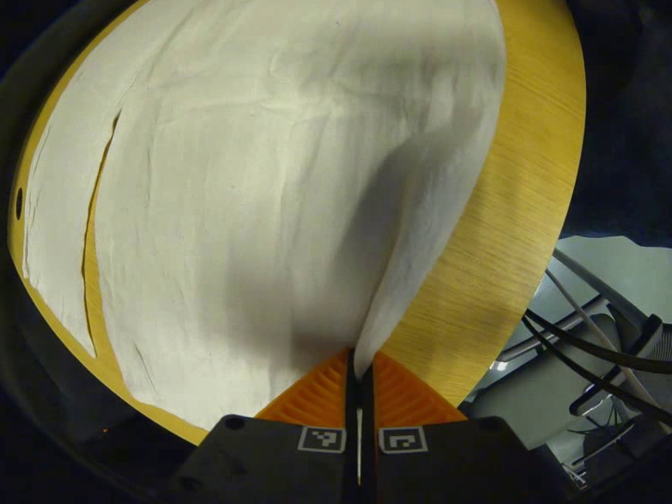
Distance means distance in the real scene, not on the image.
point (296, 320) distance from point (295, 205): 6.9 cm
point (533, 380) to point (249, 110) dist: 64.9 cm
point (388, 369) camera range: 12.0 cm
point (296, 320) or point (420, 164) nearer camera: point (420, 164)
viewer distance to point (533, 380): 39.6 cm
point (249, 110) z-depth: 12.9 cm
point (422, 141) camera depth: 12.2 cm
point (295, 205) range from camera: 13.4 cm
